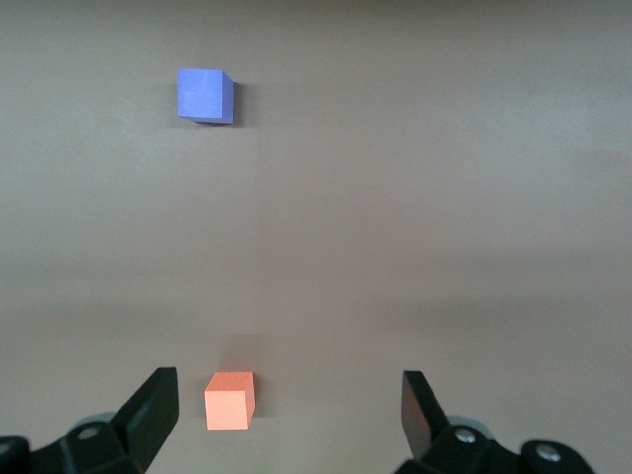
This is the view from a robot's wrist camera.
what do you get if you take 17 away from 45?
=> 45 minus 17 is 28.
depth of the orange block located at (230, 401)
[centimetres]
=> 56.4
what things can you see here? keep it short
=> two colored cubes and black gripper fingers
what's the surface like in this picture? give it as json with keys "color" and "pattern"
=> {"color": "grayish beige", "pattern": "mostly plain"}
What is the distance between the camera and the purple block located at (204, 97)? [centimetres]
=> 49.6
Calculate the distance from the orange block located at (230, 401) to the purple block located at (204, 97). [centimetres]
=> 43.2
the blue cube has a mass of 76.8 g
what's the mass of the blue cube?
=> 76.8 g
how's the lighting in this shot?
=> it's soft and a bit dim, with faint shadows around the objects.
